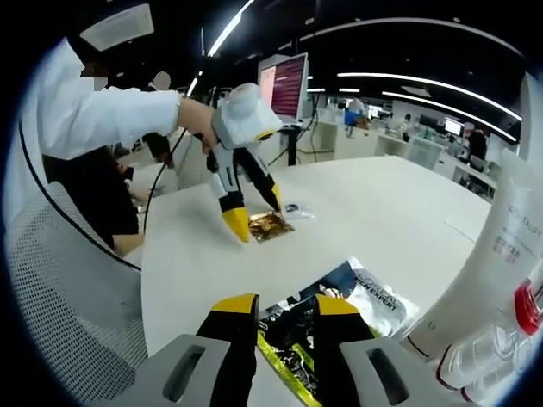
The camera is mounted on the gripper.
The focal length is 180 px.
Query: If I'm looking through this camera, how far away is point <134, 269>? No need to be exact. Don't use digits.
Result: twenty centimetres
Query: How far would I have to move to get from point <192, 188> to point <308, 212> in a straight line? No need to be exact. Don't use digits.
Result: twenty-nine centimetres
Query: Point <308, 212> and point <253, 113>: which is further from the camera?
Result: point <308, 212>
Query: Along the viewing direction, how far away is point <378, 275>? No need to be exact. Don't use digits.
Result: nineteen centimetres
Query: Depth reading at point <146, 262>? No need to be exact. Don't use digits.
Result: twenty-one centimetres
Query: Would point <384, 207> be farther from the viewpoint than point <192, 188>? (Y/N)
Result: N
